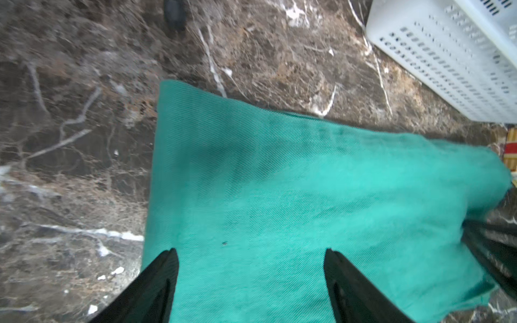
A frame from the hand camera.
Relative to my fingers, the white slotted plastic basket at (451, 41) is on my right.
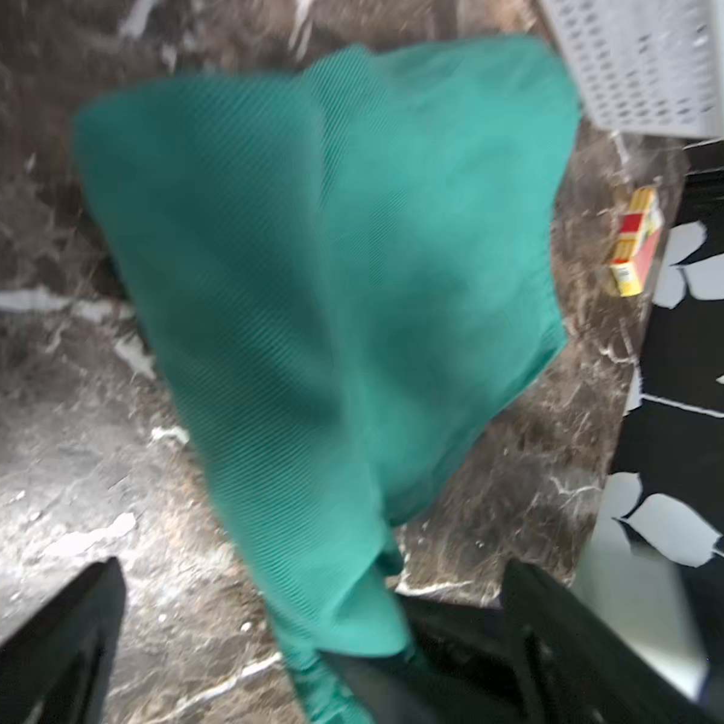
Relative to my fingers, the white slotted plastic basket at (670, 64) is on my right.
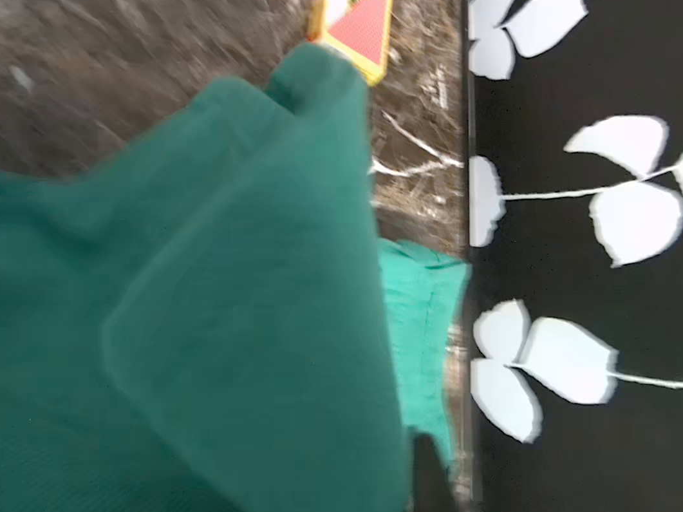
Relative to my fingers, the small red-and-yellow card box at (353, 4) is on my left.
